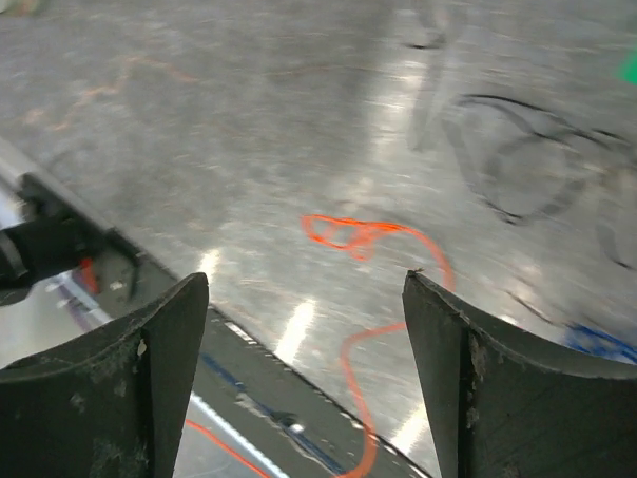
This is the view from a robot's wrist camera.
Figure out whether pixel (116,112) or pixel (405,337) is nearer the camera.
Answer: Pixel (405,337).
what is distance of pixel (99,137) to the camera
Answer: Roughly 395 millimetres.
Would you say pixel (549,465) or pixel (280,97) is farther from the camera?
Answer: Pixel (280,97).
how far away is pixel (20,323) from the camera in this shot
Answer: Roughly 597 millimetres.
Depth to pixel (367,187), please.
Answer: Roughly 279 millimetres.
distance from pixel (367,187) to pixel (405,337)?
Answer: Roughly 112 millimetres.
